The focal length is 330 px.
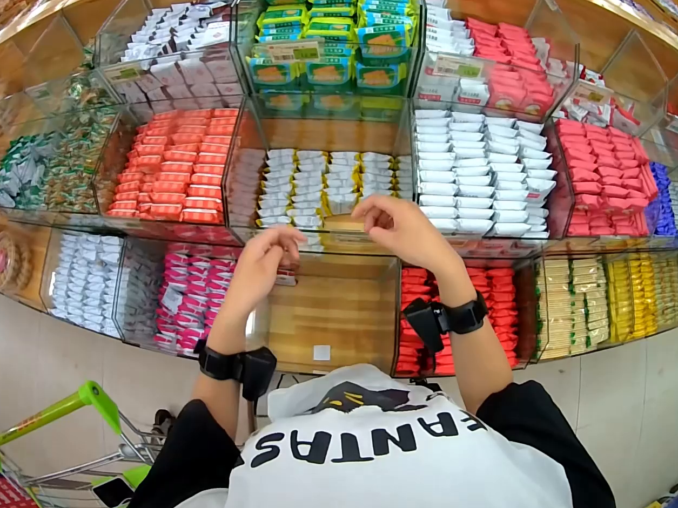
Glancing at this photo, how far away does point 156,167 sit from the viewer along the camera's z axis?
1.718 ft

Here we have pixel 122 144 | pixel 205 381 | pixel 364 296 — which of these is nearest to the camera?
pixel 205 381

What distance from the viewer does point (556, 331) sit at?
0.60m

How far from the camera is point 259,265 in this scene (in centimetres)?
36.5

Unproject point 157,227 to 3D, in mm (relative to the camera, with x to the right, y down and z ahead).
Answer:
(-346, -43, 566)

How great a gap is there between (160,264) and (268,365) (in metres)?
0.58

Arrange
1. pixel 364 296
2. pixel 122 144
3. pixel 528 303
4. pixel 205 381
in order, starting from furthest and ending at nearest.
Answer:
pixel 364 296, pixel 528 303, pixel 122 144, pixel 205 381

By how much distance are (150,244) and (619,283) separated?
1221 millimetres

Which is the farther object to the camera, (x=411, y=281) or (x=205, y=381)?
(x=411, y=281)

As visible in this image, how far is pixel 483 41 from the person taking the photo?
0.52 metres

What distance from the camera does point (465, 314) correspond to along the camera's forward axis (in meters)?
0.35

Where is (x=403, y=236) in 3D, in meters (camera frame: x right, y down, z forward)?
(0.071, -0.018, 0.360)

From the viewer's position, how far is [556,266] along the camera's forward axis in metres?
0.64

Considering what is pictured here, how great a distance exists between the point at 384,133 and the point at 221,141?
36.1cm

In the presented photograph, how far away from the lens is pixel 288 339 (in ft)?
2.72

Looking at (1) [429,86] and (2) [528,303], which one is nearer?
(1) [429,86]

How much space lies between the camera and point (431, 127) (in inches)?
21.00

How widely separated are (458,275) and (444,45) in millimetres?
403

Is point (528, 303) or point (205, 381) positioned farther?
point (528, 303)

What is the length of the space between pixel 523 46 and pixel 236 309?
0.71 metres

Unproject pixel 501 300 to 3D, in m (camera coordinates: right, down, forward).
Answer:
(0.354, 0.109, 0.661)

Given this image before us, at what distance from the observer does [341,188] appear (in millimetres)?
678

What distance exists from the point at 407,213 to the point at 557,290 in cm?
49.8
